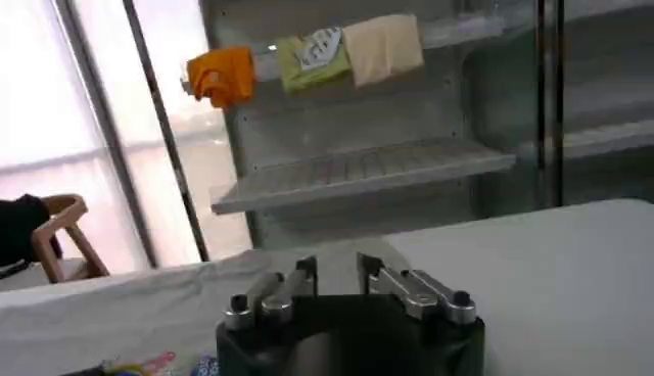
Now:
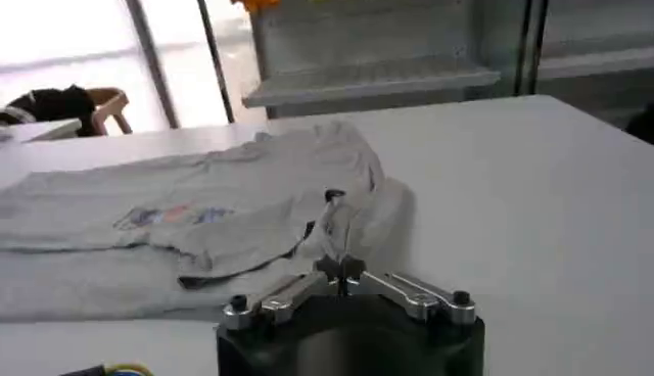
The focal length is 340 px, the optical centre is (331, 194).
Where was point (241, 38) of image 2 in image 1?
[211, 135]
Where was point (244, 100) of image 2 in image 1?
[215, 206]
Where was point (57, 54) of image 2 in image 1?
[15, 162]
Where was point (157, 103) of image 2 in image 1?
[124, 207]
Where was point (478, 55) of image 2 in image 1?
[477, 136]
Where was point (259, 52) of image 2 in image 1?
[234, 150]
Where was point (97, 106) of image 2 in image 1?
[52, 216]
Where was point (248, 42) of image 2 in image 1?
[221, 139]
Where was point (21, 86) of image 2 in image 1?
out of view
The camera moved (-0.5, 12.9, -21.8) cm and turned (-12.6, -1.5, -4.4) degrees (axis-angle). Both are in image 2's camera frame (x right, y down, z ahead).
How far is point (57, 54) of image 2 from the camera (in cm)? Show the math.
In image 1: (15, 162)
Lens distortion: small
Corrected for the turn = (15, 162) rotated by (12.6, 1.5, 4.4) degrees = (21, 60)
Shift in x = 21 - 57 = -36 px
Pixels from centre = 21 - 331 = -310 px
Depth = (focal length · move right - pixels from centre · move ahead) / shift = (340 · (-0.5) - (-310) · (-21.8)) / (-36) = (-170 - 6758) / (-36) = -6928 / (-36) = 192.4 cm
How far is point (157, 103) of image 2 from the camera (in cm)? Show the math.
In image 1: (124, 207)
Lens distortion: small
Corrected for the turn = (124, 207) rotated by (12.6, 1.5, 4.4) degrees = (134, 116)
Shift in x = 134 - 157 = -23 px
Pixels from centre = 134 - 331 = -197 px
Depth = (focal length · move right - pixels from centre · move ahead) / shift = (340 · (-0.5) - (-197) · (-21.8)) / (-23) = (-170 - 4294.6) / (-23) = -4464.6 / (-23) = 194.1 cm
